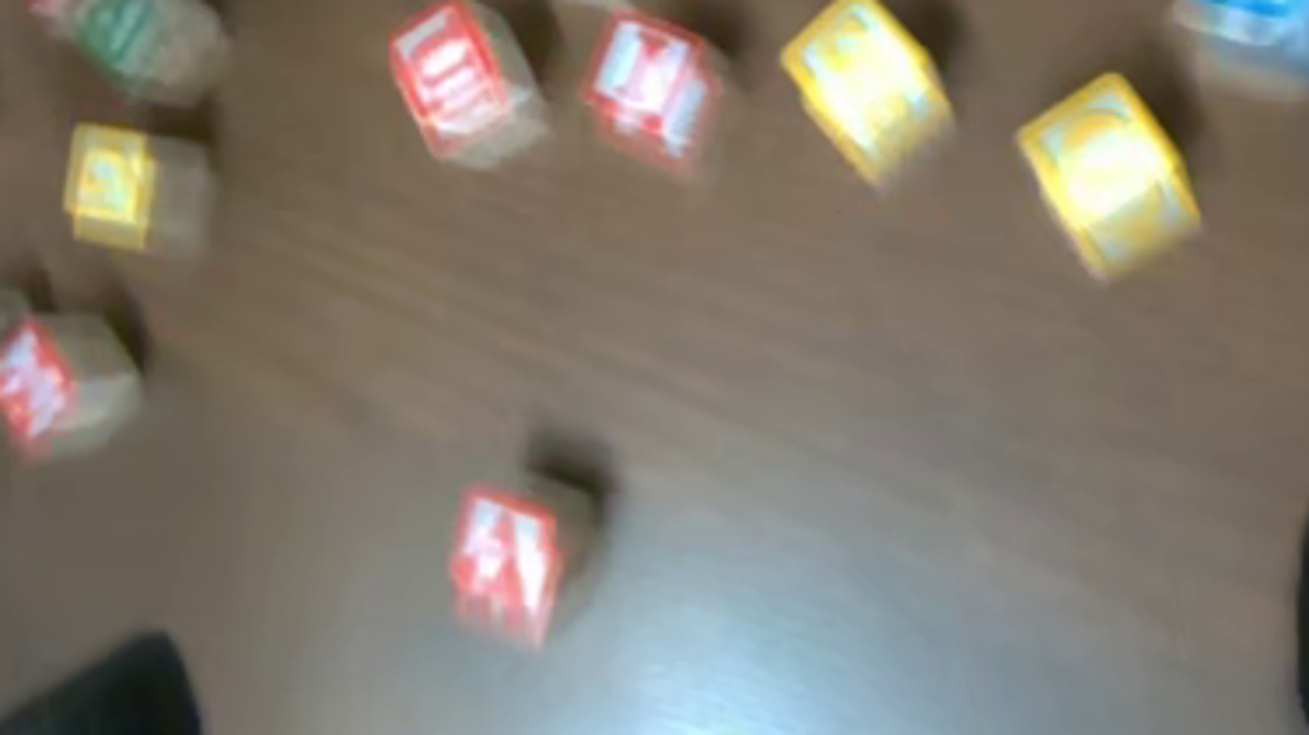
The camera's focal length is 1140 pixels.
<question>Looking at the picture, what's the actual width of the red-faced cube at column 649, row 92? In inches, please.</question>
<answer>1.4 in.</answer>
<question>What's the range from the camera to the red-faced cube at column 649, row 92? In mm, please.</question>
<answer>322 mm.</answer>
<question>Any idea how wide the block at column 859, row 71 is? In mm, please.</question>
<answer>33 mm.</answer>
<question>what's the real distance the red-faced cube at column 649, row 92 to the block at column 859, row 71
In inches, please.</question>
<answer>2.3 in.</answer>
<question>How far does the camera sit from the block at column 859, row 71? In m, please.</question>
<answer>0.306 m.</answer>
